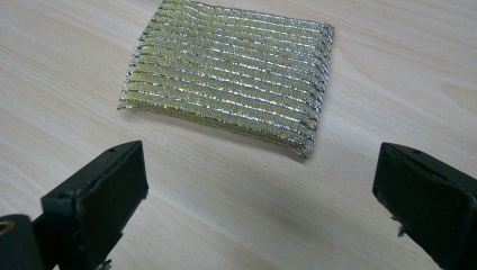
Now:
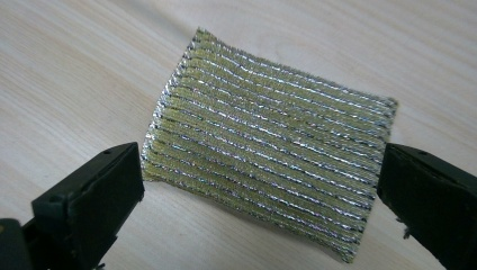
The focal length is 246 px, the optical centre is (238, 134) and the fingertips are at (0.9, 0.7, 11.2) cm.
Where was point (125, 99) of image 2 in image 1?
[111, 55]
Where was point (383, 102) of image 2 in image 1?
[319, 24]
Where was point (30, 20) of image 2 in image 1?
[37, 9]
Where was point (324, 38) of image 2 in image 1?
out of view
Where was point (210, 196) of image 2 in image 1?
[180, 110]
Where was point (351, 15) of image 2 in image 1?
out of view
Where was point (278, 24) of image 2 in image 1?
out of view
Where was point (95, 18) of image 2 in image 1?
[87, 1]
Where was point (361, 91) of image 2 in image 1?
[299, 18]
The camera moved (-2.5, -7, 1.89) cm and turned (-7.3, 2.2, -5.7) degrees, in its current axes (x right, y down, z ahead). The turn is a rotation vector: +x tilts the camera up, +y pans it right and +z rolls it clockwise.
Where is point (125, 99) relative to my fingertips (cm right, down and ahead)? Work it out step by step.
In image 1: (111, 55)
Lens distortion: small
Corrected for the turn = (111, 55) rotated by (7.3, -2.2, 5.7) degrees = (102, 3)
Shift in y = 3 - 99 = -96 px
Pixels from centre = 3 - 134 = -131 px
Depth = (focal length * move down - pixels from centre * move ahead) / shift = (246 * (-7) - (-131) * 1.89) / (-96) = (-1722 - (-247.59)) / (-96) = -1474.41 / (-96) = 15.4 cm
Right of the camera = (x - centre x) * depth / focal length = (125 - 238) * 15.4 / 246 = -7.1 cm
Down from the camera = (y - centre y) * depth / focal length = (99 - 134) * 15.4 / 246 = -2.2 cm
Offset = (right, down, depth) - fingertips = (-7.1, -2.2, 15.4) - (0.9, 0.7, 11.2) = (-8.0, -2.9, 4.2) cm
If I closed now, would that point be between the fingertips? no
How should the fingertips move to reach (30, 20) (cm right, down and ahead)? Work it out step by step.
In image 1: (37, 9)
Lens distortion: small
Corrected for the turn = (37, 9) rotated by (7.3, -2.2, 5.7) degrees = (19, -62)
Shift in y = -62 - 20 = -82 px
Pixels from centre = -62 - 134 = -196 px
Depth = (focal length * move down - pixels from centre * move ahead) / shift = (246 * (-7) - (-196) * 1.89) / (-82) = (-1722 - (-370.44)) / (-82) = -1351.56 / (-82) = 16.5 cm
Right of the camera: about -14.1 cm
Down from the camera: about -7.7 cm
Offset = (right, down, depth) - fingertips = (-14.1, -7.7, 16.5) - (0.9, 0.7, 11.2) = (-15.0, -8.4, 5.3) cm
If I closed now, would that point be between the fingertips? no
